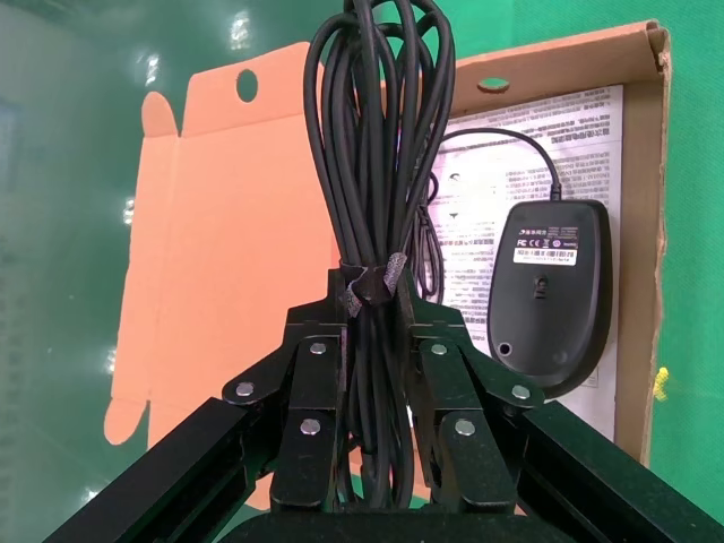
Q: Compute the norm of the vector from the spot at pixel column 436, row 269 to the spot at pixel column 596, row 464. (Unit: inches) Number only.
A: 9
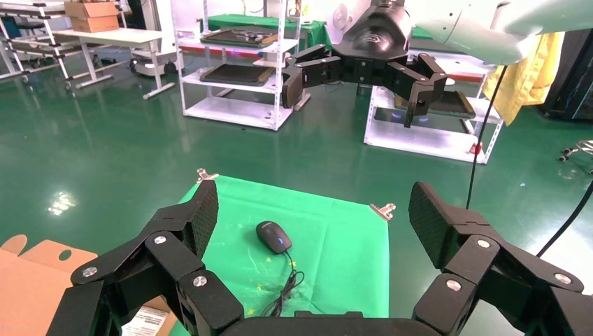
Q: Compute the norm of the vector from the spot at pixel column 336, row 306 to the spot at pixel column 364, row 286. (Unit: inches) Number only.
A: 3
